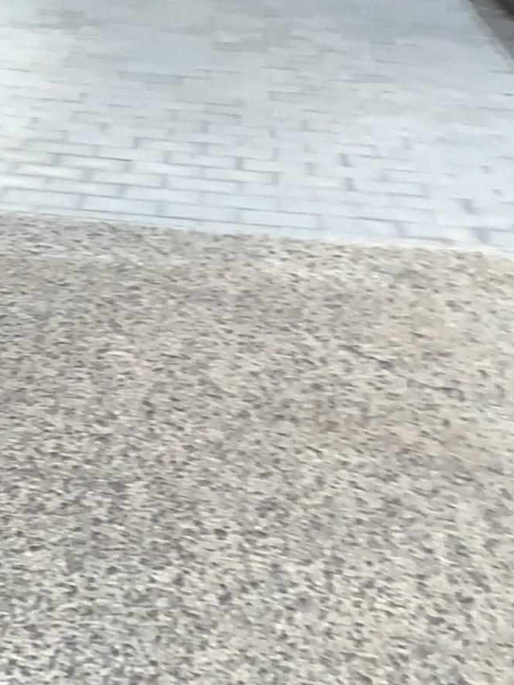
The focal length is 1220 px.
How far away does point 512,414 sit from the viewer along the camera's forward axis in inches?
107

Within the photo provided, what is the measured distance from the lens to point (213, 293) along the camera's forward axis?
311 centimetres

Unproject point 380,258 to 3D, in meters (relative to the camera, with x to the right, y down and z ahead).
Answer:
(0.34, -0.23, 3.41)

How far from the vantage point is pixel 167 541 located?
2194 millimetres

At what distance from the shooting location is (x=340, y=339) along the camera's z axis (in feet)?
9.68

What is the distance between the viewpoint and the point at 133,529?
2.21m

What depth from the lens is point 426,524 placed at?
7.66ft

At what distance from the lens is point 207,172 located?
13.4 feet

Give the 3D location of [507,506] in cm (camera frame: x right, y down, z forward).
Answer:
(49, 32, 241)

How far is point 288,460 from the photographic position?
8.09ft

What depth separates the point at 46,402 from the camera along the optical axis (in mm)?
2553

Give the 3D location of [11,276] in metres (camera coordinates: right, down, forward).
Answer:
(-0.63, -0.17, 3.08)
